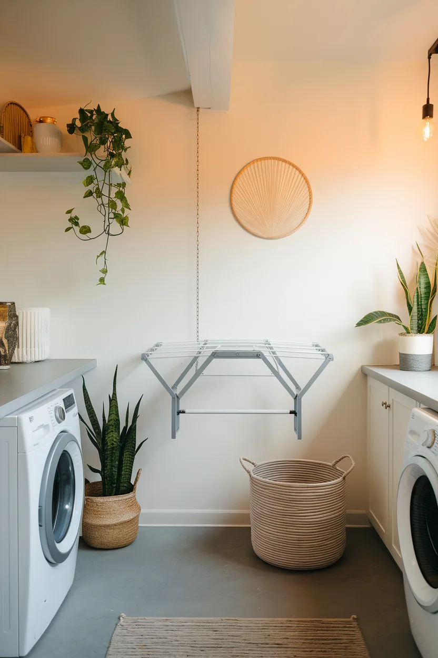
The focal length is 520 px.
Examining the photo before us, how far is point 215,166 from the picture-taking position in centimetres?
271

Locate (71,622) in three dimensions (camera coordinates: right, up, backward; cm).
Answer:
(-53, -106, -189)

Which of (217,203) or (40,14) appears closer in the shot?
(40,14)

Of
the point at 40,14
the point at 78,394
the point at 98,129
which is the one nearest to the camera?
the point at 40,14

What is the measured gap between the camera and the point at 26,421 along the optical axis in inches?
65.6

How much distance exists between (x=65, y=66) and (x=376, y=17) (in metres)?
1.39

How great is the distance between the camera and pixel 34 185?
2.69 meters

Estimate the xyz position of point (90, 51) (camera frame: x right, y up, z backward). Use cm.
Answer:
(-54, 117, -221)

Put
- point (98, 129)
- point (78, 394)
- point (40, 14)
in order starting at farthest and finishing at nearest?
1. point (78, 394)
2. point (98, 129)
3. point (40, 14)

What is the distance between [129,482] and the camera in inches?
101

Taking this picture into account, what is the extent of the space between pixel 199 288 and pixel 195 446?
829mm

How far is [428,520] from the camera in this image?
63.1 inches

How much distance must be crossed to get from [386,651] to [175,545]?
3.59 feet

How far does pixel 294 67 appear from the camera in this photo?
2.67m

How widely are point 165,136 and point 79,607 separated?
2.18 m

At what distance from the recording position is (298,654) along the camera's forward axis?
1.72 meters

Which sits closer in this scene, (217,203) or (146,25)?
(146,25)

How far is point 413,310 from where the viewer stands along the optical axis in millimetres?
2566

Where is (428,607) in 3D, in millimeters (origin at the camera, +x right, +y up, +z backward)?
(589, -781, -1470)

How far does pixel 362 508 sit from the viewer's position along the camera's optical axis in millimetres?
2740

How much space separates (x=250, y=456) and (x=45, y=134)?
74.2 inches

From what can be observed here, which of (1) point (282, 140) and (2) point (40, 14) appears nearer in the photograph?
(2) point (40, 14)

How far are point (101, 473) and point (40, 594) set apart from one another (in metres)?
0.79
